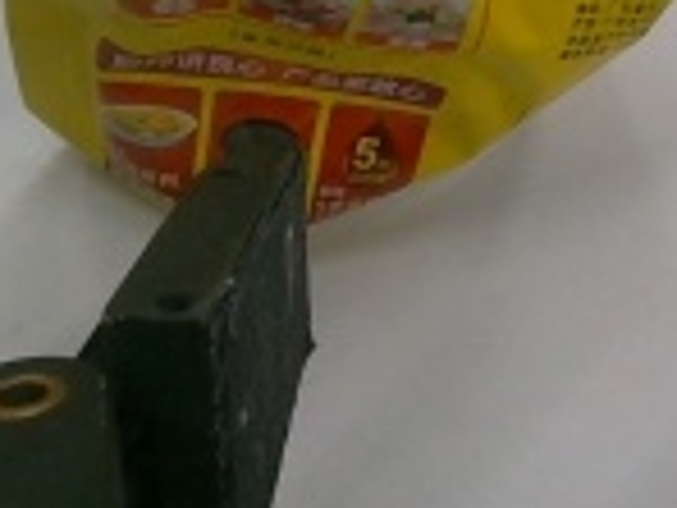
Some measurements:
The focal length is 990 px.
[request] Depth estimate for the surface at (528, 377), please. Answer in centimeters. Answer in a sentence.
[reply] Its depth is about 18.5 cm.
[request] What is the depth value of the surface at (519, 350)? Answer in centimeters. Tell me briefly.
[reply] 18.7 cm or so.
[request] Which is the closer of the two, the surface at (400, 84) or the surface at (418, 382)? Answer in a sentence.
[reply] The surface at (400, 84) is in front.
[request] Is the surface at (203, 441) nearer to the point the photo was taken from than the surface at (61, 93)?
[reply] yes
